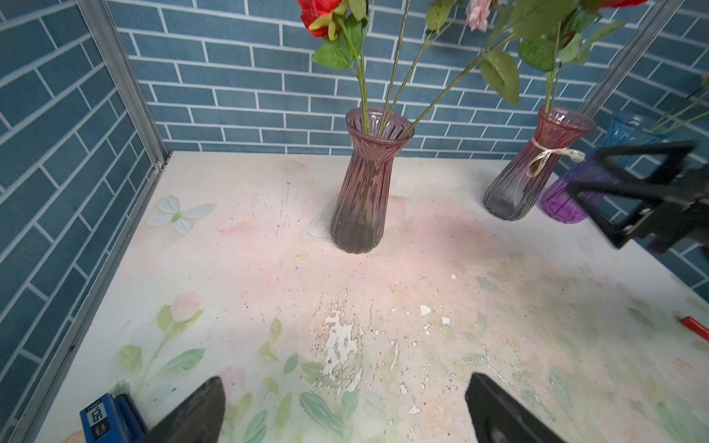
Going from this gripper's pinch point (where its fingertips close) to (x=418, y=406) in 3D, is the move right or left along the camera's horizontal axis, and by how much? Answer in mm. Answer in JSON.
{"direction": "right", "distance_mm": 97}

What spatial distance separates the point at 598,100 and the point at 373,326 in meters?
0.934

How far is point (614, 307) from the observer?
47.4 centimetres

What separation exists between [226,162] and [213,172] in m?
0.047

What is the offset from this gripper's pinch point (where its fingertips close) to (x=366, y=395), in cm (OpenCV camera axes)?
(2.9, 13.7, 23.1)

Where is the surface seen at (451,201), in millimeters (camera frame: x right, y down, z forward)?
(267, -93, 624)

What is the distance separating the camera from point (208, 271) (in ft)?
1.361

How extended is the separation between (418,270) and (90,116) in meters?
0.666

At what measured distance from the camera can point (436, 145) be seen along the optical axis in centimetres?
76.6

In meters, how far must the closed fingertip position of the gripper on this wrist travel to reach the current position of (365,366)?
0.278

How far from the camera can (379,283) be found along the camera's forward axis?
440 millimetres

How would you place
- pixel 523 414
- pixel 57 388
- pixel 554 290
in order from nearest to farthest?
pixel 523 414 < pixel 57 388 < pixel 554 290

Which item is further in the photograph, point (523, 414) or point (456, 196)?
point (456, 196)

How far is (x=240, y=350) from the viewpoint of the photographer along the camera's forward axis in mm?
342

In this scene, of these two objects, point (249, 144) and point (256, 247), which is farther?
point (249, 144)

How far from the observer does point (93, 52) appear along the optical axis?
46.4cm

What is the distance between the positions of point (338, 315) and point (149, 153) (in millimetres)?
608

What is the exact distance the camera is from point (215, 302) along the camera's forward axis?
0.382 metres

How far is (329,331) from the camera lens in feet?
1.227

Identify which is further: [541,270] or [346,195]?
[541,270]

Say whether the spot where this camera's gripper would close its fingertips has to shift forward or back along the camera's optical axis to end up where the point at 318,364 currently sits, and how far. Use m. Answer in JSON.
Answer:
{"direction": "forward", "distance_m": 0.248}

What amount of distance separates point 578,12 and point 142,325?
79.1 centimetres

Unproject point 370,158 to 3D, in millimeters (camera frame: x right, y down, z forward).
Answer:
(37, -110, 353)

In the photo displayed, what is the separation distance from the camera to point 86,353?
31.8cm

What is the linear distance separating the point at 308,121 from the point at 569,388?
0.714m

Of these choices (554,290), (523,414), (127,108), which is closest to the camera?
(523,414)

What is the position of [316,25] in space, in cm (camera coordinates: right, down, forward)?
(-3.9, -27.8, 34.1)
